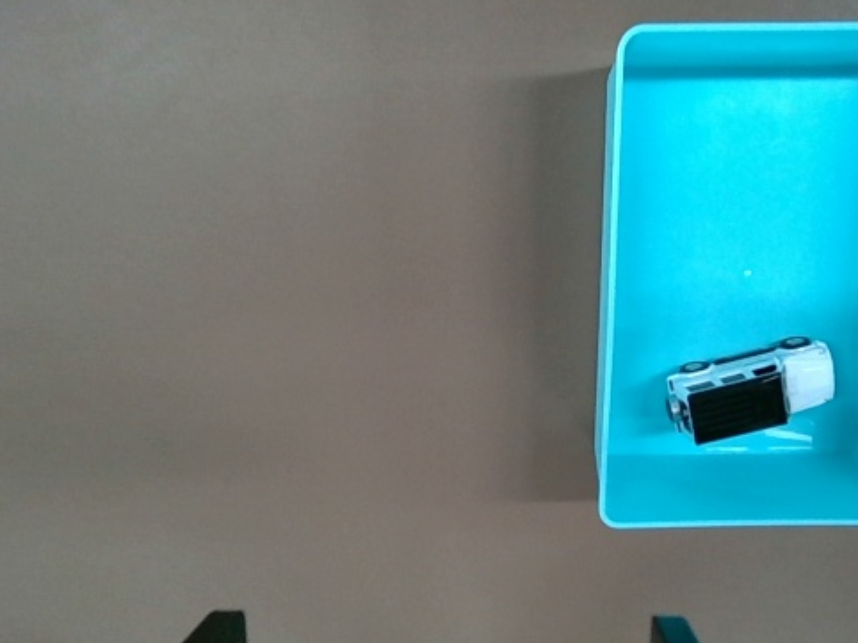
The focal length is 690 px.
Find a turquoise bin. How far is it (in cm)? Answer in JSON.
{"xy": [809, 177], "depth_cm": 50.7}
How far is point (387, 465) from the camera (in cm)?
57.9
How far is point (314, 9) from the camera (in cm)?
47.3
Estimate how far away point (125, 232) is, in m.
0.519
